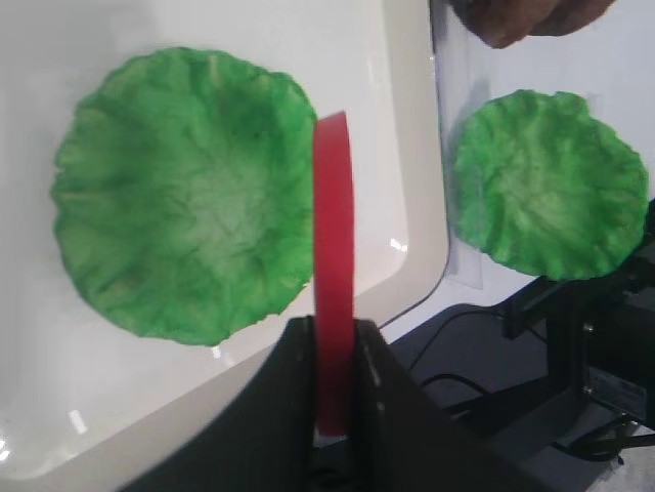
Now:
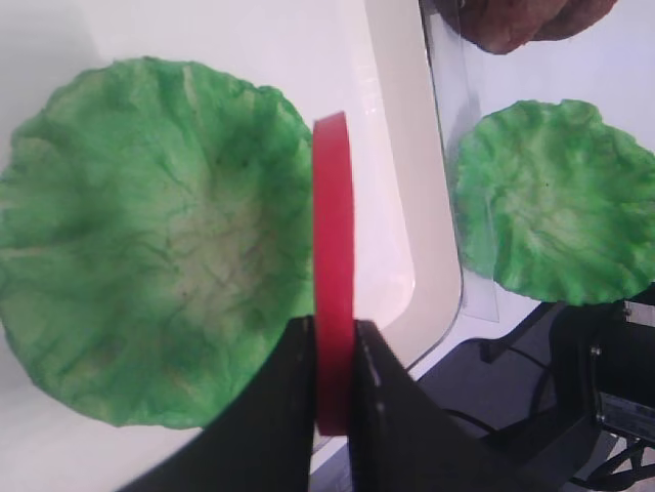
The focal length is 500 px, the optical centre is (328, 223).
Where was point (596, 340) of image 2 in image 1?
[590, 318]
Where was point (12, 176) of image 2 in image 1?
[74, 138]
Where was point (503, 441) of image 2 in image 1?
[491, 400]
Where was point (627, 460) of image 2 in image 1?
[611, 432]
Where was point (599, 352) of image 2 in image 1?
[591, 328]
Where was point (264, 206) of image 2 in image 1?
[270, 172]
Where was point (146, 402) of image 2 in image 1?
[163, 320]
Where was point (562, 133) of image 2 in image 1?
[554, 122]
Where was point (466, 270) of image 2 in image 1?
[458, 240]
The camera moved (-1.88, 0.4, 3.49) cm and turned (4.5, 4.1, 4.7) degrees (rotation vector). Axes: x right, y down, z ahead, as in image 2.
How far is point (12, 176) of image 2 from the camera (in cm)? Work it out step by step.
Match in image 1: (74, 138)
Lens distortion: small
Without the rotation = (74, 138) rotated by (-4.5, -4.1, -4.7) degrees = (25, 198)
Shift in y = 198 − 176 = 22 px
Pixels from centre = 198 − 223 = -25 px
Depth = (focal length × move down − pixels from centre × move ahead) ÷ shift = (500 × 0.4 − (-25) × 3.49) ÷ 22 = (200 − (-87.25)) ÷ 22 = 287.25 ÷ 22 = 13.1 cm
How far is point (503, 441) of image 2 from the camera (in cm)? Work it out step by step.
Match in image 1: (491, 400)
Lens distortion: small
Without the rotation = (491, 400) rotated by (-4.5, -4.1, -4.7) degrees = (472, 428)
Shift in x = 472 − 503 = -31 px
Pixels from centre = 472 − 328 = 144 px
Depth = (focal length × move right − pixels from centre × move ahead) ÷ shift = (500 × (-1.88) − 144 × 3.49) ÷ (-31) = (-940 − 502.56) ÷ (-31) = -1442.56 ÷ (-31) = 46.5 cm
